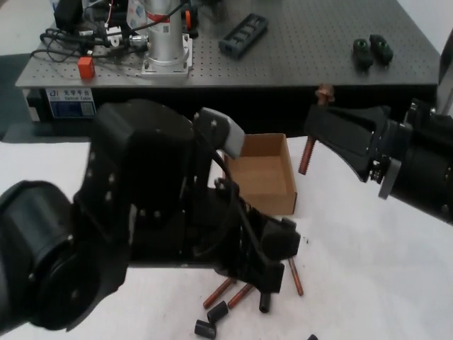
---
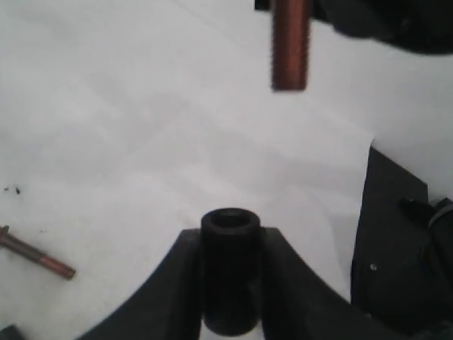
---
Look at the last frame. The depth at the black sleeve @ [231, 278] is 10.6 cm.
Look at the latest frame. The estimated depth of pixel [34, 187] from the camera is 35.9 cm.
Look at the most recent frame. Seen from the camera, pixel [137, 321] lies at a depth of 7.1 cm.
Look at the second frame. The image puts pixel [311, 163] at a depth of 58.1 cm.
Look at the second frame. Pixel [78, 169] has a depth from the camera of 39.3 cm.
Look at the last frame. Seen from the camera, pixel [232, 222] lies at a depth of 11.4 cm.
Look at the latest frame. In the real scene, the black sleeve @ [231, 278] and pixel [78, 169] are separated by 32.8 cm, point to point.
